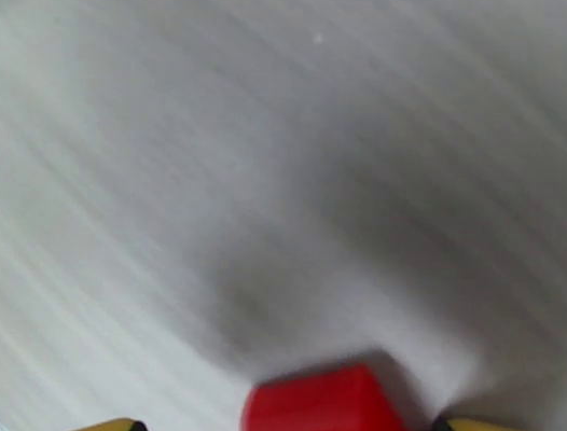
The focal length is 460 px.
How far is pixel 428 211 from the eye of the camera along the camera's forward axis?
0.227 feet

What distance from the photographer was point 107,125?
88 mm

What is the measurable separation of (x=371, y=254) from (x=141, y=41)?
57 millimetres

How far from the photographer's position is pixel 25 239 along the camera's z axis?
0.118 metres

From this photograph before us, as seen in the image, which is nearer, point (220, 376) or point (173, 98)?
point (173, 98)

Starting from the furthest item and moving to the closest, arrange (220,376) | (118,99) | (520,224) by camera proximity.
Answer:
(220,376) > (118,99) > (520,224)

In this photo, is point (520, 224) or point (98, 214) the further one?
point (98, 214)

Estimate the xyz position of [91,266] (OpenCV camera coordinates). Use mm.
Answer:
(-49, 13, 108)

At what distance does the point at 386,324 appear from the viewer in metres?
0.080

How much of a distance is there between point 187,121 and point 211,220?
0.064 feet

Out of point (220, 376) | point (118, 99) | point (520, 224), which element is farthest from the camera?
point (220, 376)

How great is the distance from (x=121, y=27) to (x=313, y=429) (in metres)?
0.086

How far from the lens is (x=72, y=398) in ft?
0.481

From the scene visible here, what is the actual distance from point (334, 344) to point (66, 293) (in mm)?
79

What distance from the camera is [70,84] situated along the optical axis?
88mm

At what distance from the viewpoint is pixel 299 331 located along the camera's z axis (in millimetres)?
89

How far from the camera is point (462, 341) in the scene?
2.97 inches

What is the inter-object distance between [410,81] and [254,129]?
1.07 inches

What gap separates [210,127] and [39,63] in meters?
0.050

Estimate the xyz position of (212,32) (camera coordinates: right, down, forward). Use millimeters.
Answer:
(-12, -31, 71)

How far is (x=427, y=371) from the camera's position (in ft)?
0.266

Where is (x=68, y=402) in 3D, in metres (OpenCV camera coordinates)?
(-0.085, 0.073, 0.151)
